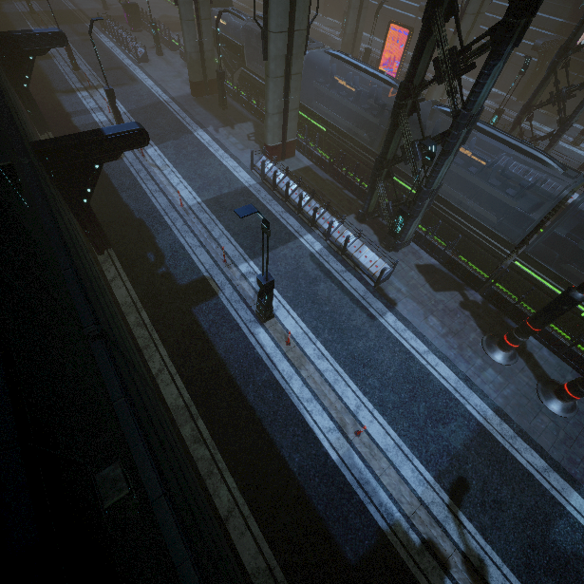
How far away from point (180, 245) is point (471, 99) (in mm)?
12734

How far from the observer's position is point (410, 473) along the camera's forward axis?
9.59 meters

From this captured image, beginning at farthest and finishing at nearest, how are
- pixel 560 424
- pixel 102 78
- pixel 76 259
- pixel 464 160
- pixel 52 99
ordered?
pixel 102 78, pixel 52 99, pixel 464 160, pixel 560 424, pixel 76 259

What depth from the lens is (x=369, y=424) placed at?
34.0ft

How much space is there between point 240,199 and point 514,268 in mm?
13939

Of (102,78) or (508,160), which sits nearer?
(508,160)

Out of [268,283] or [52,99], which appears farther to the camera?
[52,99]

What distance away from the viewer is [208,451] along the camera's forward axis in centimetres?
946

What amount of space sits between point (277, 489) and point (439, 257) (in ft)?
40.8

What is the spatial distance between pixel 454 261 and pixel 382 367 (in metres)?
6.80

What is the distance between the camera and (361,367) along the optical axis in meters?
11.6

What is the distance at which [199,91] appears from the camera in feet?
77.6

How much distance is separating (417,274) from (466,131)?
6.21 meters

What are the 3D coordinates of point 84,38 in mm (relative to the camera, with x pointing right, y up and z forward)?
(-20528, 24996, 29702)

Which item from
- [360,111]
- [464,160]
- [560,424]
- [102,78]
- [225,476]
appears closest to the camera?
[225,476]

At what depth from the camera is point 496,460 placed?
10046mm

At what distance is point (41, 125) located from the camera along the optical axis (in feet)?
61.8

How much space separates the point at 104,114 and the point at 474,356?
27.0 m

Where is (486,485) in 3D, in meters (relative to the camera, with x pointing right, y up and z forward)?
(6.08, -6.06, 9.57)

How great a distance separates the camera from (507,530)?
29.3ft

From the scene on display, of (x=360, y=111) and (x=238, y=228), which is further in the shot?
(x=360, y=111)

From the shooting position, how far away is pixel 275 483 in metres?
9.12

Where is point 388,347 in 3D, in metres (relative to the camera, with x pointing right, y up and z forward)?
(3.87, -2.20, 12.19)
